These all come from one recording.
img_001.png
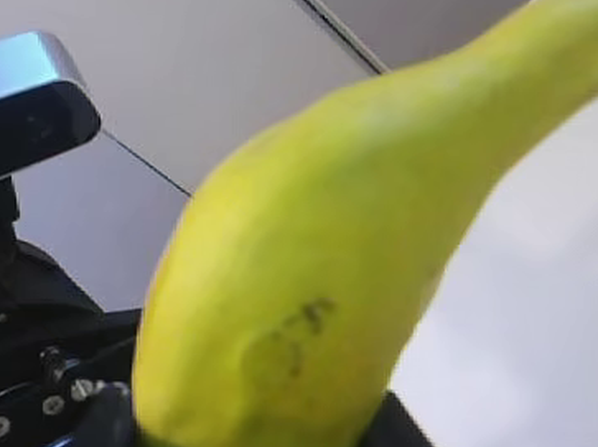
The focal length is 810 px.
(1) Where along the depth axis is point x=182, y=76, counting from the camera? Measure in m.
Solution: 1.33
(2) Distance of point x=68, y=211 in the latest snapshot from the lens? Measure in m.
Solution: 1.41
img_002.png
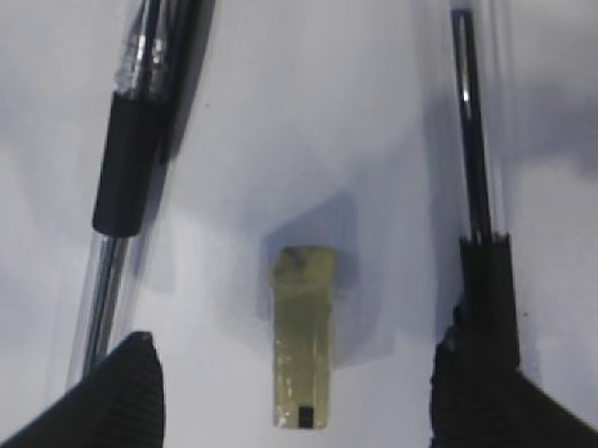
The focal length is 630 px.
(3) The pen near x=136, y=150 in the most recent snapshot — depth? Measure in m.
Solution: 0.13
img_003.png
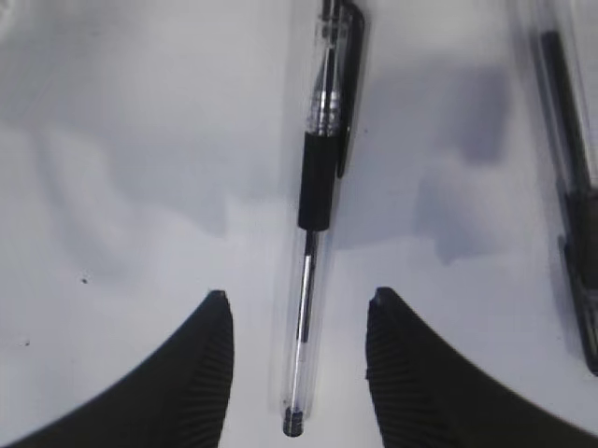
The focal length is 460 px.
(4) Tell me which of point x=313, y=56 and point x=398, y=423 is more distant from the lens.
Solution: point x=313, y=56
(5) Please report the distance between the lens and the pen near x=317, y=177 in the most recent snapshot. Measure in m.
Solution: 0.14
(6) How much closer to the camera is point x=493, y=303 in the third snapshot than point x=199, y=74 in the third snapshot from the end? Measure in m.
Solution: 1.18
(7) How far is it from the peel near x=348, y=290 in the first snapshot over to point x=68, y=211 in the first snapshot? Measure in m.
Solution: 1.38
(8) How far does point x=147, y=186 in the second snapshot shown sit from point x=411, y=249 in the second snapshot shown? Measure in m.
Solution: 0.06
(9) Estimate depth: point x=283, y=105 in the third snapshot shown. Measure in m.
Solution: 0.14
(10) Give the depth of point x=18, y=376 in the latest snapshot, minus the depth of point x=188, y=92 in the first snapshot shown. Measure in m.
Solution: -1.15
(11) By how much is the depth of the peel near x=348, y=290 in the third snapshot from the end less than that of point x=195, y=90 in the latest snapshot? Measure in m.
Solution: 0.05
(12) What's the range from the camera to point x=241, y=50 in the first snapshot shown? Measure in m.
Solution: 1.32
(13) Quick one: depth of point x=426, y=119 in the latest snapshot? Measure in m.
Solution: 0.13
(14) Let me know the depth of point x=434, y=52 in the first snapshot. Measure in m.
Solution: 1.41
